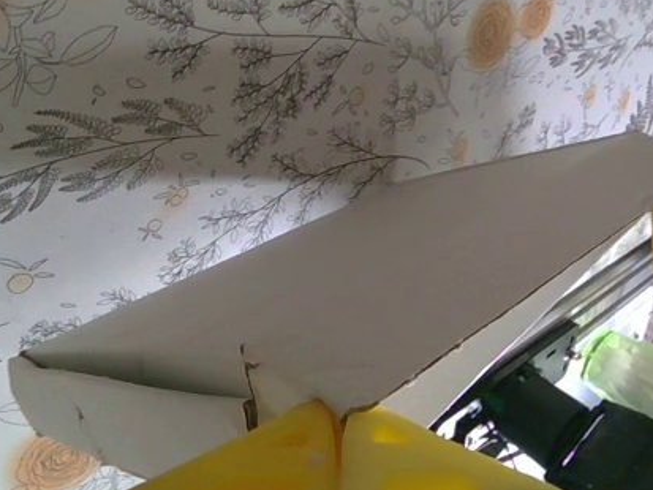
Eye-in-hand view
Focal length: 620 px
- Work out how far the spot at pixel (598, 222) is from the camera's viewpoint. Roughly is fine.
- 169 millimeters
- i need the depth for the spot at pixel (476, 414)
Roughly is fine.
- 516 millimeters
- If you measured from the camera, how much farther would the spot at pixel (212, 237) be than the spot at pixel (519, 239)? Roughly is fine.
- 100 millimeters
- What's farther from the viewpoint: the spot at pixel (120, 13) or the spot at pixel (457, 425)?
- The spot at pixel (457, 425)
